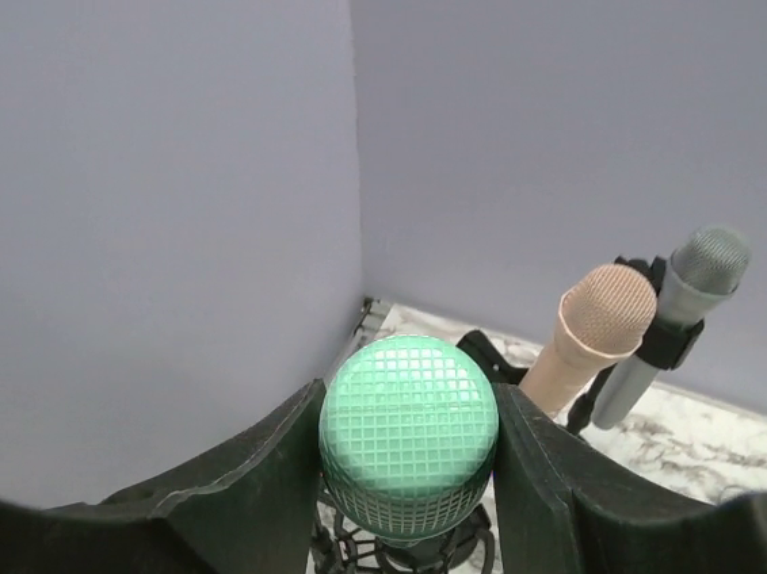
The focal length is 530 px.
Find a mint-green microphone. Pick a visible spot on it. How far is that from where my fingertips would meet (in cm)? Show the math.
Where the fingertips would meet: pixel (414, 398), depth ≈ 14.9 cm
Mint-green microphone: pixel (408, 423), depth ≈ 11.3 cm
Ahead = object depth - fingertip depth = 11.3 - 14.9 = -3.6 cm
Right of the fingertips ≈ 0.0 cm
Down from the fingertips ≈ 0.1 cm
Total distance = √(ahead² + right² + down²) = √((-3.6)² + 0.0² + 0.1²) = 3.6 cm
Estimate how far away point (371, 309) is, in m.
0.839
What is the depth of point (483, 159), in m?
0.619
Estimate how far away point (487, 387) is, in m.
0.123
